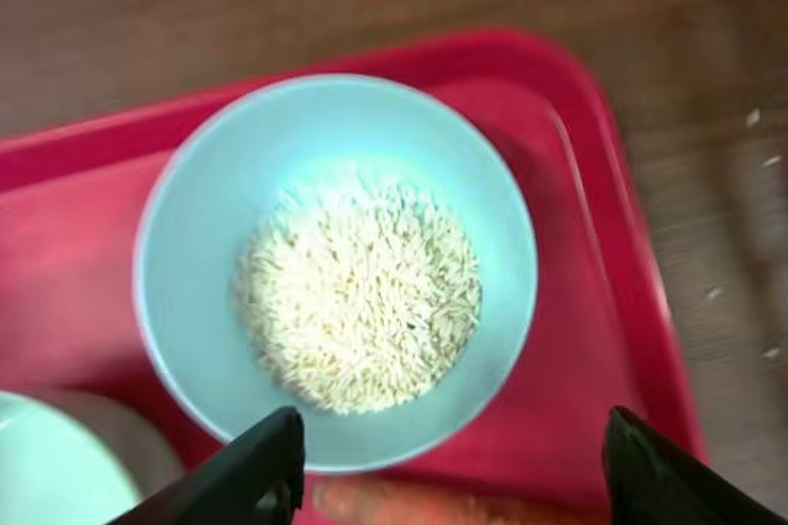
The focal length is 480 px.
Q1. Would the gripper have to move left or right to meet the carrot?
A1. left

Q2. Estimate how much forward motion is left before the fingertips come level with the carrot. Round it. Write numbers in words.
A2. four centimetres

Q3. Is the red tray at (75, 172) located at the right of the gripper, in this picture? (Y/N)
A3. N

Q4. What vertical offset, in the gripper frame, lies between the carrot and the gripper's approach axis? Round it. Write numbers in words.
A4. down: eight centimetres

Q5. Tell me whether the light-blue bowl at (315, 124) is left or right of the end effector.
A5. left

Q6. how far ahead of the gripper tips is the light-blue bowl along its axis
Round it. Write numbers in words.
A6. nine centimetres

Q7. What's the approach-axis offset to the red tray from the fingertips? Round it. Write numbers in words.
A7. eleven centimetres

